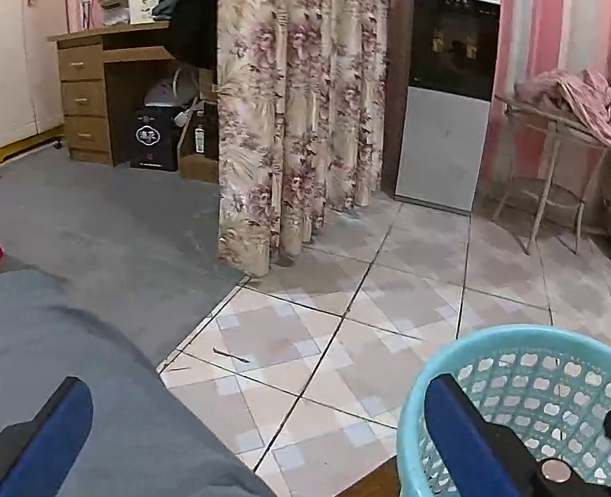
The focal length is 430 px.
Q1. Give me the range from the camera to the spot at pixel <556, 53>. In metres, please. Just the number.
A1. 1.58

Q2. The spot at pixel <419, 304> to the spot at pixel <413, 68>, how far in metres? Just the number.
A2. 0.97

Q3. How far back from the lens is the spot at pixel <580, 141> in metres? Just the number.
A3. 1.30

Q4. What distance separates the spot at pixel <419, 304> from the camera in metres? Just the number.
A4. 1.21

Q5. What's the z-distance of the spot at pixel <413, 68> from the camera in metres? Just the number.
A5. 1.60

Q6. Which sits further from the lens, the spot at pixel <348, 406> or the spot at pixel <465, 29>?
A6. spot at pixel <465, 29>

